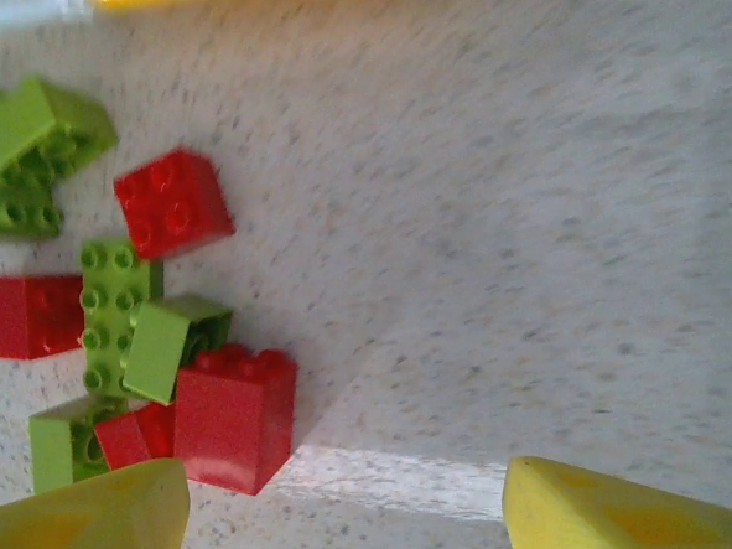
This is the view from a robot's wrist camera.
Which half of the picture (left or right) would you mask so that the red lego @ (x=171, y=201) disappears?
left
Would a person facing the camera need to reach to their right to get the lime green lego @ (x=119, y=279)?
yes
